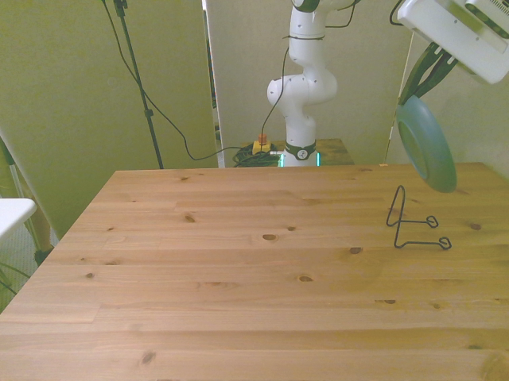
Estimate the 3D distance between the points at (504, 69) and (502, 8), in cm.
8.9
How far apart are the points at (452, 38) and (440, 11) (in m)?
0.045
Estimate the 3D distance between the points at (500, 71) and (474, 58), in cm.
4.7
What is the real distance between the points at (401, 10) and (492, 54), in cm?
15.6
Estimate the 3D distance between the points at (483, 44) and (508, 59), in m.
0.047
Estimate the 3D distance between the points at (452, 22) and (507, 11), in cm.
7.8
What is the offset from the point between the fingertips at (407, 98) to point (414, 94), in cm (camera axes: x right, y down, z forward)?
0.9, -0.6, -0.7
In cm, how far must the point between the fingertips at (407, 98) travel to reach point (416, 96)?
1.5
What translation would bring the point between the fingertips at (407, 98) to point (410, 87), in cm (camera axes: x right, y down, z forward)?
-0.3, -1.3, -1.7
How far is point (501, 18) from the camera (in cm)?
46.4
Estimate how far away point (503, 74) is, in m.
0.490
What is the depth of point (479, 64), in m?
0.490
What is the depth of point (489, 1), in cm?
45.0
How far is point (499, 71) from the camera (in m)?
0.490
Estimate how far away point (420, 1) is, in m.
0.466
